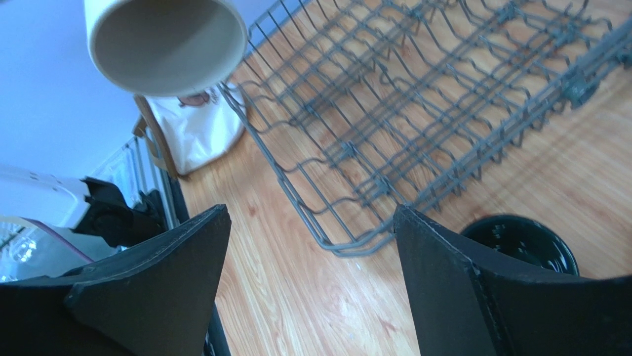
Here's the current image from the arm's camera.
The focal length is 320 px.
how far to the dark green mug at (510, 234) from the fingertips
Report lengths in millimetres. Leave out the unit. 217
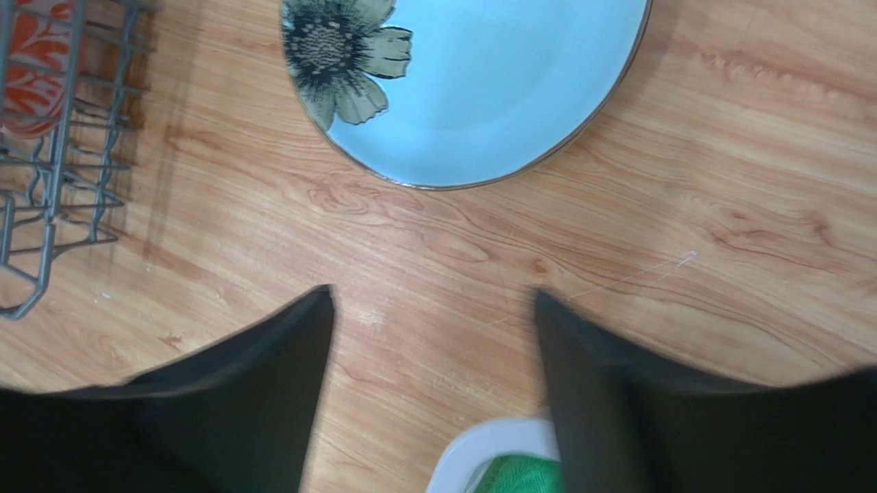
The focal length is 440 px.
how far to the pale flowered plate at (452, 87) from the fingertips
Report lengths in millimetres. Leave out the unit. 145
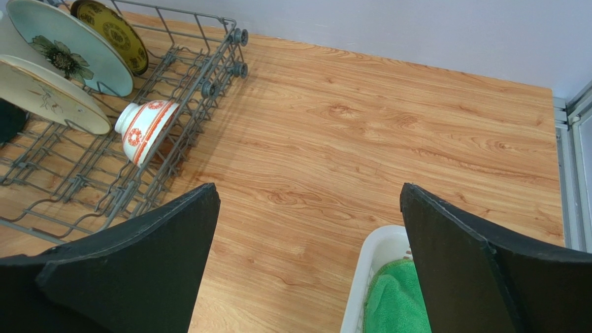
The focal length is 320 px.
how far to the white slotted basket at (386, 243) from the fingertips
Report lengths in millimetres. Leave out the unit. 236
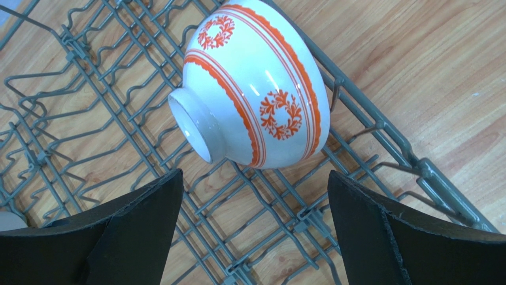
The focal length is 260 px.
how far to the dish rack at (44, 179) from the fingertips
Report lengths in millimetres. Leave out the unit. 281
